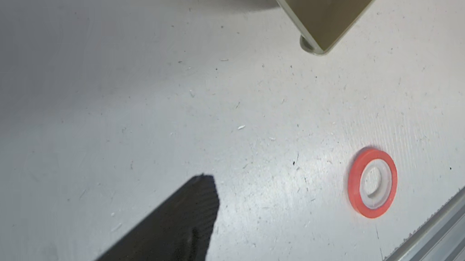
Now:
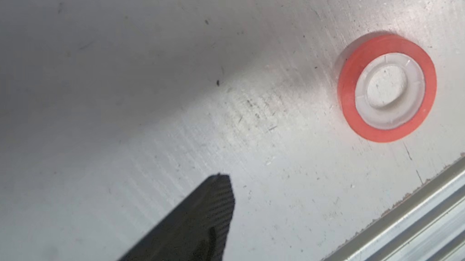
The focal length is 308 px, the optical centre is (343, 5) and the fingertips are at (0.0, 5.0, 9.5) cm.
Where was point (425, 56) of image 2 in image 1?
[393, 163]
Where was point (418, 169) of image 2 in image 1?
[381, 247]
